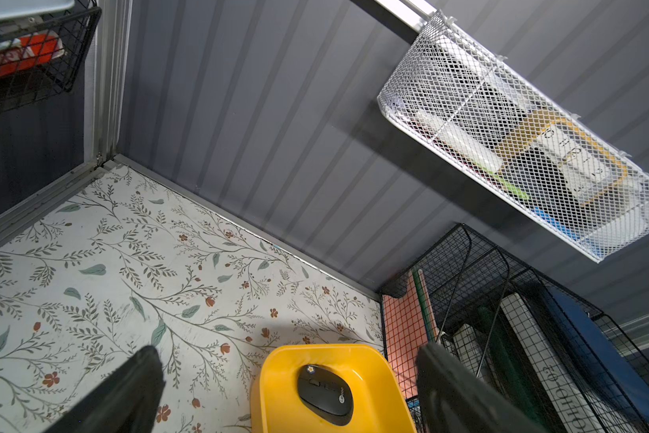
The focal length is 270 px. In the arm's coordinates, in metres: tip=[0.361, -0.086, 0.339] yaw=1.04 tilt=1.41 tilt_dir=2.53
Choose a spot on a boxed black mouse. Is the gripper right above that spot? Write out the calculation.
Boxed black mouse: pixel (324, 394)
Where the gripper would land: below the image
Gap right in the image: about 0.208 m
Gap up in the image: about 0.112 m
Image right, in the arm's axes = (cos(yaw), sin(yaw)) = (cos(1.04), sin(1.04)) = (0.506, 0.862)
Image up, in the arm's axes = (-sin(yaw), cos(yaw)) = (-0.862, 0.506)
Move = gap right * image right + gap up * image up = 0.208 * (0.506, 0.862) + 0.112 * (-0.862, 0.506) = (0.009, 0.236) m
New position = tip + move = (0.361, -0.086) + (0.009, 0.236) = (0.370, 0.150) m
Length of the move = sqrt(0.009^2 + 0.236^2) = 0.236 m
Lined up (within 0.02 m)? 0.236 >= 0.02, so no
